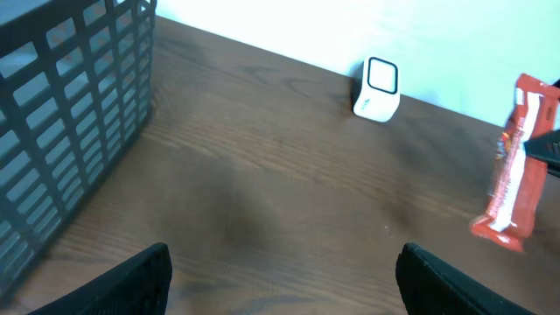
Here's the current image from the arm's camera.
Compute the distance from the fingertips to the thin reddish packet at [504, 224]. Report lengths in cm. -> 28.5
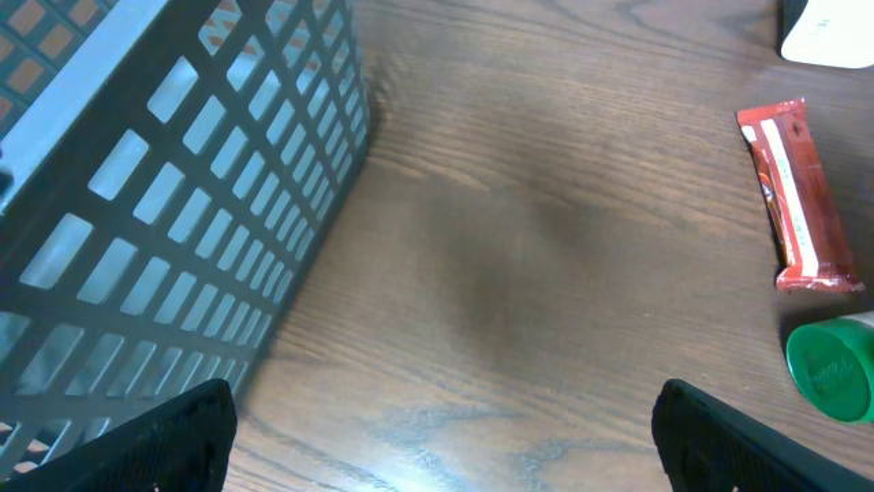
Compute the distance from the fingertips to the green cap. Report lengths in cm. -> 32.7
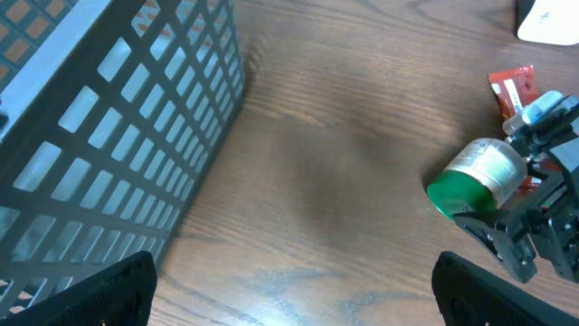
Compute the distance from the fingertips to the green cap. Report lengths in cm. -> 26.8
